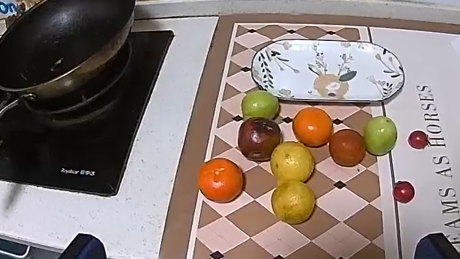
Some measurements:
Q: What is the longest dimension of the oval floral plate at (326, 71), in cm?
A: 27.7 cm
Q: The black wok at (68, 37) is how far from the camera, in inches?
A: 27.1 in
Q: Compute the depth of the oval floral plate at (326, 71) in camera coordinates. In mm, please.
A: 674 mm
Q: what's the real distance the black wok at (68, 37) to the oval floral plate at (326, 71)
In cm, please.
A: 52.5 cm
